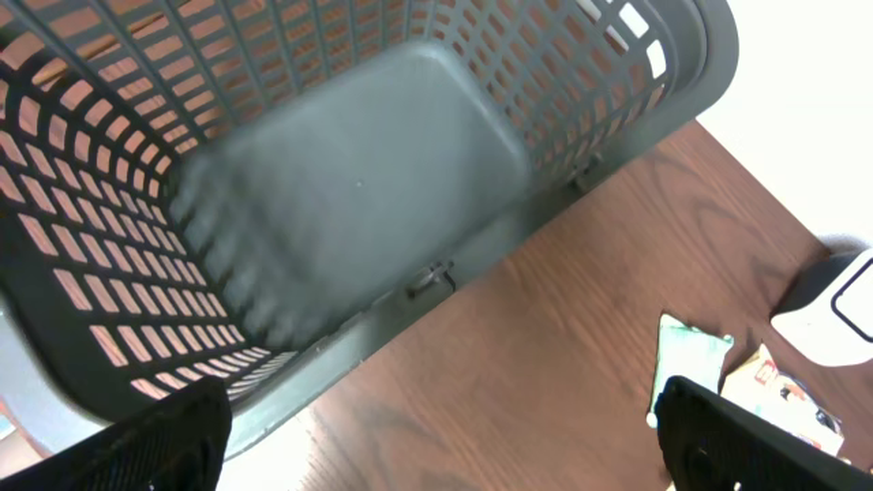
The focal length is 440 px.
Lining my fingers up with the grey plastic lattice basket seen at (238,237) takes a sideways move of 0.202 metres to the left.
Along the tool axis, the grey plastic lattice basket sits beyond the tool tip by 0.328 metres.
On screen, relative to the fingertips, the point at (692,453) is lower.
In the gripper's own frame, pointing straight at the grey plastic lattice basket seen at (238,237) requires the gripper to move down.
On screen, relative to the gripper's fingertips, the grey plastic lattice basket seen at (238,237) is higher.
